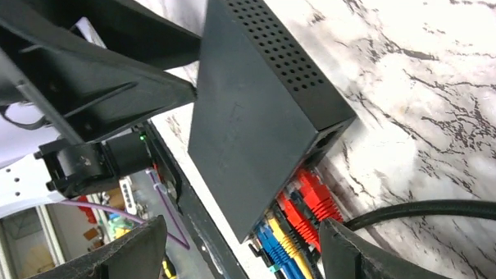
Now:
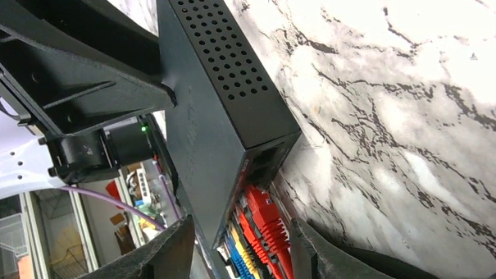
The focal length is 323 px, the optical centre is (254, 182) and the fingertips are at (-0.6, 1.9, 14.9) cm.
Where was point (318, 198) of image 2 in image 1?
[393, 189]
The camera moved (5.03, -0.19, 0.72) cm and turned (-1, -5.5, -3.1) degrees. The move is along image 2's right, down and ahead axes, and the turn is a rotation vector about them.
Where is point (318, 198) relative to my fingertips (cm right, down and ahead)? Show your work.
Same point in image 1: (393, 189)
Lens distortion: small
Without the rotation = (393, 189) rotated by (1, 5.5, 3.1) degrees = (431, 192)
Parallax in x = 431 - 318 = 113 px
Pixels from centre = 431 - 254 = 177 px
Depth = (focal length * move right - pixels from centre * move ahead) / parallax = (323 * 5.03 - 177 * 0.72) / 113 = (1624.69 - 127.44) / 113 = 1497.25 / 113 = 13.2 cm
Right of the camera = (x - centre x) * depth / focal length = (318 - 254) * 13.2 / 323 = 2.6 cm
Down from the camera = (y - centre y) * depth / focal length = (198 - 182) * 13.2 / 323 = 0.7 cm
Offset = (right, down, depth) - fingertips = (2.6, 0.7, 13.2) - (-0.6, 1.9, 14.9) = (3.2, -1.2, -1.7) cm
Would closing now pinch that exact spot? no
